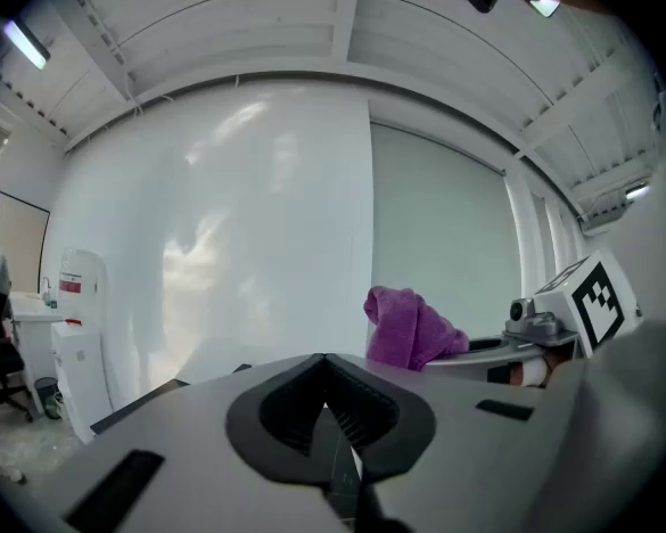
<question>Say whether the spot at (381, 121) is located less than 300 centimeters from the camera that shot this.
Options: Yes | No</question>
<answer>Yes</answer>
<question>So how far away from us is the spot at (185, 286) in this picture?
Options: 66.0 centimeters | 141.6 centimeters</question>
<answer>66.0 centimeters</answer>
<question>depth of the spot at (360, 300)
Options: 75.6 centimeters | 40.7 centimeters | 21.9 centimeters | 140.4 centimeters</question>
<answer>75.6 centimeters</answer>
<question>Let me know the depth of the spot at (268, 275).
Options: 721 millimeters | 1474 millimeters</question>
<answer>721 millimeters</answer>
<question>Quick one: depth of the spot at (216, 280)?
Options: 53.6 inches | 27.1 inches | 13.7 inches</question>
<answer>27.1 inches</answer>
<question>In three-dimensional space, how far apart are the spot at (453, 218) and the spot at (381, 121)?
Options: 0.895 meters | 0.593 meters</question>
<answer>0.895 meters</answer>
